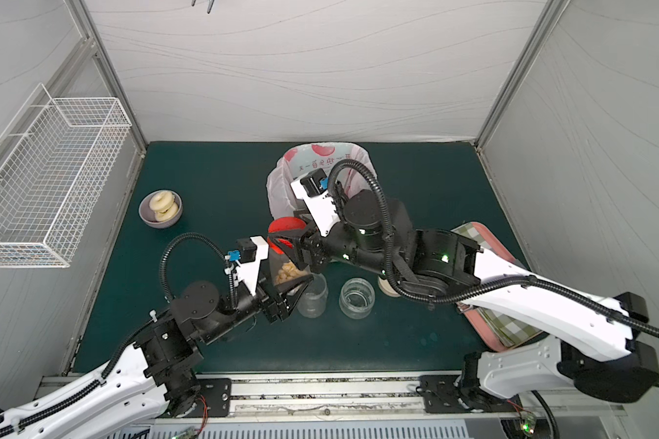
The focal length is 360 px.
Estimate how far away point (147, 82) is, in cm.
107.1
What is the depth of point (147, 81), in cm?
106.9
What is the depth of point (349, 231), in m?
0.429
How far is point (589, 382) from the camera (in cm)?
43.9
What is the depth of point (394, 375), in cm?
78.2
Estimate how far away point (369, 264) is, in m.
0.453
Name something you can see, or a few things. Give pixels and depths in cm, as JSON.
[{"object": "beige lid glass peanut jar", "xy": [357, 297], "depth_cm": 89.3}, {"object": "white vent strip", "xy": [404, 432], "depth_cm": 71.4}, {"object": "grey bowl with buns", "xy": [161, 209], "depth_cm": 98.3}]
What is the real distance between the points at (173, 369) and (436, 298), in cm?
39.5
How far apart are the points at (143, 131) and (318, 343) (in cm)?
88.0
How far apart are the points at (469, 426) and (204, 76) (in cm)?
107.6
